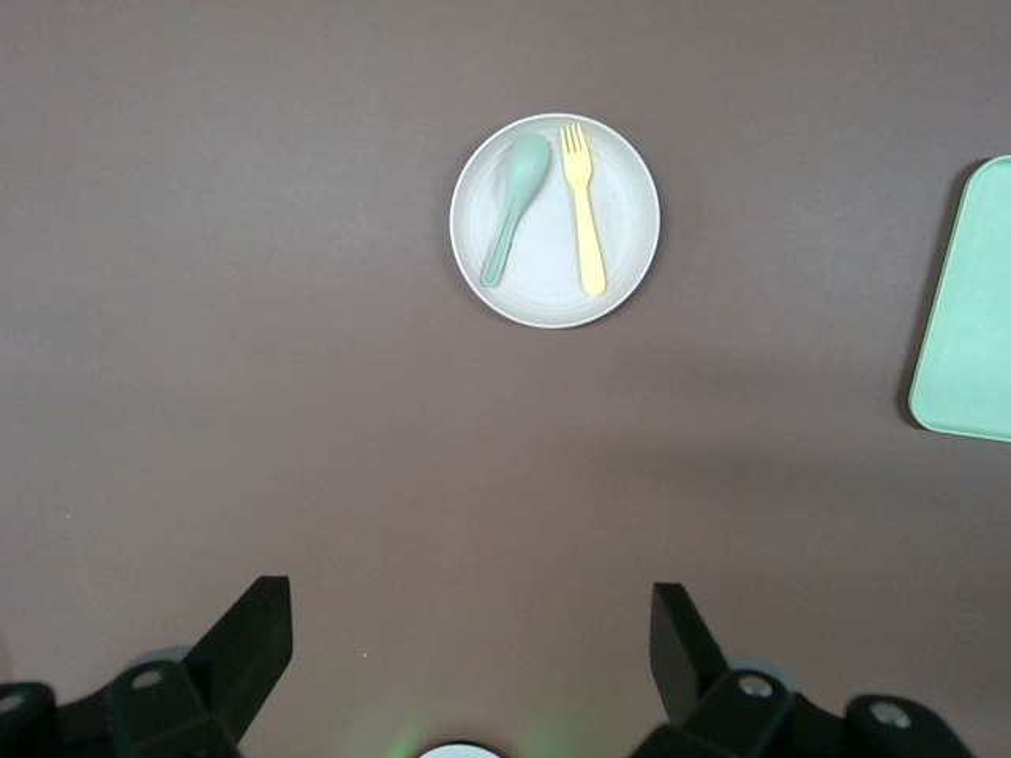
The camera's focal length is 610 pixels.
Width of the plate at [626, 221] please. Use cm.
20.3 cm.
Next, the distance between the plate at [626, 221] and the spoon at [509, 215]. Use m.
0.114 m.
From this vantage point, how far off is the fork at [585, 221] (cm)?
59.2 cm.
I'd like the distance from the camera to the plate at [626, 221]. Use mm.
597 mm.
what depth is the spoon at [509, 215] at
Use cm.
59.5 cm.
